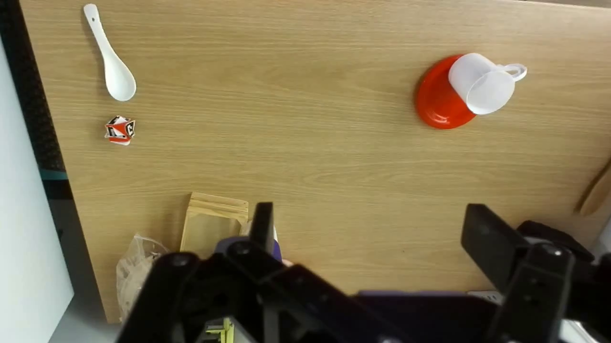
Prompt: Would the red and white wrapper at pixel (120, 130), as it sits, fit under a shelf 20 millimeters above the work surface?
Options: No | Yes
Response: No

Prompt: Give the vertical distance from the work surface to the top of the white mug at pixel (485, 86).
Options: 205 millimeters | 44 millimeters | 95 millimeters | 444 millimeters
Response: 95 millimeters

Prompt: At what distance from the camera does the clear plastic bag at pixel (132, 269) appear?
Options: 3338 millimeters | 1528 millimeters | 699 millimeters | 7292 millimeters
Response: 699 millimeters

